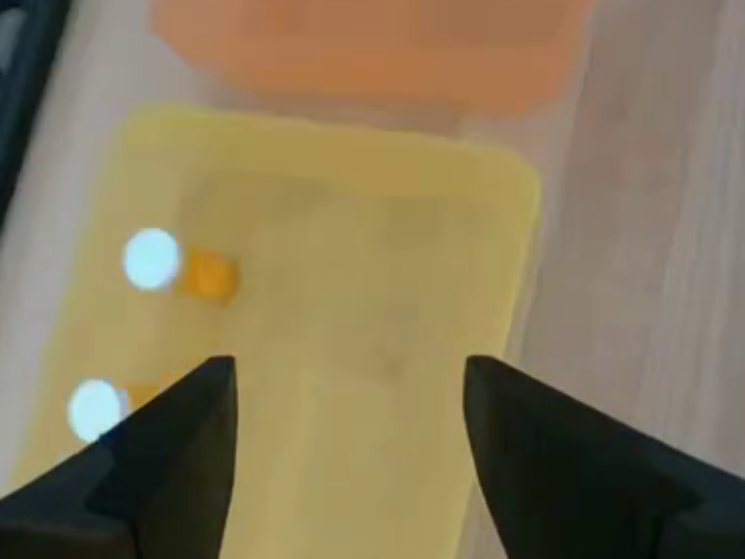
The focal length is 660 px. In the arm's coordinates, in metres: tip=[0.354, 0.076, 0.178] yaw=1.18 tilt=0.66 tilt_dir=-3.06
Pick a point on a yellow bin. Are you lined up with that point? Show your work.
Yellow bin: at (330, 327)
Spot straight below the gripper: (465, 413)
Gap right in the picture ≈ -0.059 m
Gap up in the picture ≈ 0.039 m
Picture right, in the arm's axes = (cos(yaw), sin(yaw)) = (cos(1.18), sin(1.18)) = (0.381, 0.925)
Picture up, in the arm's axes = (-sin(yaw), cos(yaw)) = (-0.925, 0.381)
Move = gap right × picture right + gap up × picture up = -0.059 × (0.381, 0.925) + 0.039 × (-0.925, 0.381) = (-0.059, -0.040) m
New position = tip + move = (0.354, 0.076) + (-0.059, -0.040) = (0.295, 0.036) m
Distance to move = √((-0.059)² + (-0.040)²) = 0.071 m
Lined up (within 0.02 m)? 0.071 ≥ 0.02, so no
